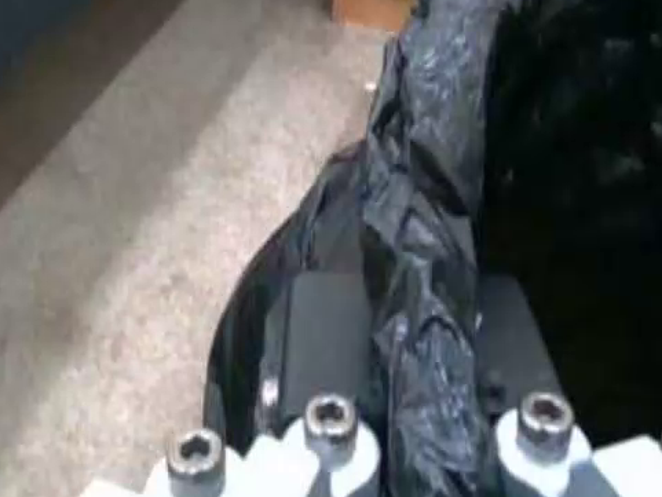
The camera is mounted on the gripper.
Could you work out the distance between the surface at x=37, y=354 and the surface at x=295, y=373 (inches)? Answer: 22.1 inches
From the camera's point of view, which is nearer: the surface at x=289, y=32 or the surface at x=295, y=373? Answer: the surface at x=295, y=373
I'd like the distance from the camera to the surface at x=37, y=354. Use inches. Answer: 23.6 inches
Depth of the surface at x=168, y=159 from the viewer (inches)? Answer: 30.7 inches
Between the surface at x=403, y=405 and the surface at x=454, y=134, what's the distance (inches)? Answer: 1.6 inches
Distance from camera to the surface at x=73, y=483: does it exceed 10 inches? Return a boolean. Answer: true
Which is the closer of the two, the surface at x=454, y=134 or the surface at x=403, y=405? Answer: the surface at x=403, y=405
